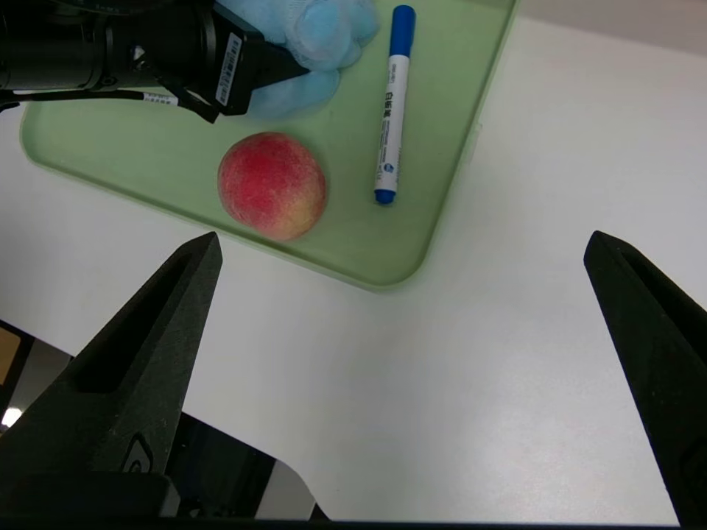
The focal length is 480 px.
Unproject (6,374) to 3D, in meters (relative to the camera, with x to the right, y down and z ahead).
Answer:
(-0.406, 0.128, 0.560)

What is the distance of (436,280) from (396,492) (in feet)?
0.50

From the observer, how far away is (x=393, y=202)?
353mm

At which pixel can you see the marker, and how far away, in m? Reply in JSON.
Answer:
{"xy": [392, 110], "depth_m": 0.342}

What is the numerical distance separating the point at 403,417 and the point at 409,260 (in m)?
0.11

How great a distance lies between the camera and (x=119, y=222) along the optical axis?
409 millimetres

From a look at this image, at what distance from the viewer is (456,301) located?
1.104 feet

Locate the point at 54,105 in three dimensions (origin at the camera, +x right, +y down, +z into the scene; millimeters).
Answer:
(-272, -145, 436)

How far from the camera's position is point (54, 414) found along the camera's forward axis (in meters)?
0.07

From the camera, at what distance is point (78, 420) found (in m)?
0.07

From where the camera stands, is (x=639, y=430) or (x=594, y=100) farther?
(x=594, y=100)

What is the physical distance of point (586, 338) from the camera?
12.38 inches

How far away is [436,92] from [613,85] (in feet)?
0.40

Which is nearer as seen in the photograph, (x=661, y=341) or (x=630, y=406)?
(x=661, y=341)

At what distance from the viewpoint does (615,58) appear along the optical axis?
0.33m

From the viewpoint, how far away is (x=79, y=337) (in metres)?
0.41

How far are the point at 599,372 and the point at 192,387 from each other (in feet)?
0.98

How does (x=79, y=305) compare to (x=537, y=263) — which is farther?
(x=79, y=305)
